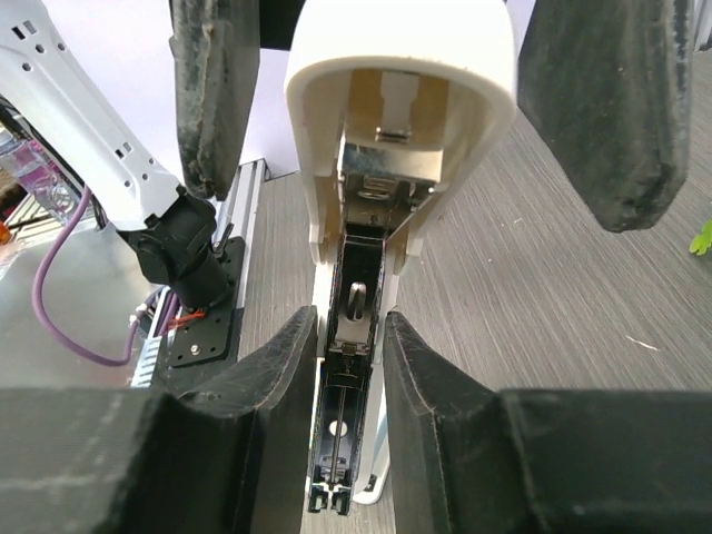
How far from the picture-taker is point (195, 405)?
0.211 ft

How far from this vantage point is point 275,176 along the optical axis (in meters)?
0.785

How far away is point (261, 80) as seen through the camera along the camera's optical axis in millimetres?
674

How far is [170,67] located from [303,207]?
0.974 ft

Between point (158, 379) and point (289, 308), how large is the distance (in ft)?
0.529

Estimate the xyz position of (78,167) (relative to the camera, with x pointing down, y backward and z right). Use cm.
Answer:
(-8.8, -38.1, -24.7)

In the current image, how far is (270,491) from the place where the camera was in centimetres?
7.0

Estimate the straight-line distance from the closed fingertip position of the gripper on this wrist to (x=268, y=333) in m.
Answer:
0.349

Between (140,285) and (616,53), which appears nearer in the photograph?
(616,53)

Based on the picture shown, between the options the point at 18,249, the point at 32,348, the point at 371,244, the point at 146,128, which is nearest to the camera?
the point at 371,244

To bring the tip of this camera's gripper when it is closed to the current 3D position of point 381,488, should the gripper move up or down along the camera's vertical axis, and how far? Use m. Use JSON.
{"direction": "down", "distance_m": 0.152}

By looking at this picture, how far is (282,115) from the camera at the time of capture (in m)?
0.713

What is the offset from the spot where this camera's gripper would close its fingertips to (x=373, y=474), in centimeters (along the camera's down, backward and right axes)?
(14.4, -18.9, 1.5)

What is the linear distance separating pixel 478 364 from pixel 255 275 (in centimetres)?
30.1

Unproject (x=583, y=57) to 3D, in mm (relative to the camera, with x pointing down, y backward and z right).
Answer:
(-43, -88, 46)

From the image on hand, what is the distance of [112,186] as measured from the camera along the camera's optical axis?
0.390 meters

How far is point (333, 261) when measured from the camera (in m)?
0.130

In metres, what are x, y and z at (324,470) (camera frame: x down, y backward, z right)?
(0.070, -0.149, -0.011)

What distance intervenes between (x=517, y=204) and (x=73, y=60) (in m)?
0.459

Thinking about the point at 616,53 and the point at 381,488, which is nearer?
the point at 616,53

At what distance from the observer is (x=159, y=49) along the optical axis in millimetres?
633

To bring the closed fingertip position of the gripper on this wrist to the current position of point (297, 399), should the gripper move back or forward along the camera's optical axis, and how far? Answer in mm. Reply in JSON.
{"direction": "back", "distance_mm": 53}

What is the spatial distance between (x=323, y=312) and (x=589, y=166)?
3.29 inches

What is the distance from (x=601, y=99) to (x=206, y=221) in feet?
1.432

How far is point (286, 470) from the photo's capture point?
8.3 centimetres

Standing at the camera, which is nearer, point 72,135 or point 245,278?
point 72,135

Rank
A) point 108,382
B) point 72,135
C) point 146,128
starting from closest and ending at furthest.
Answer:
point 72,135, point 108,382, point 146,128
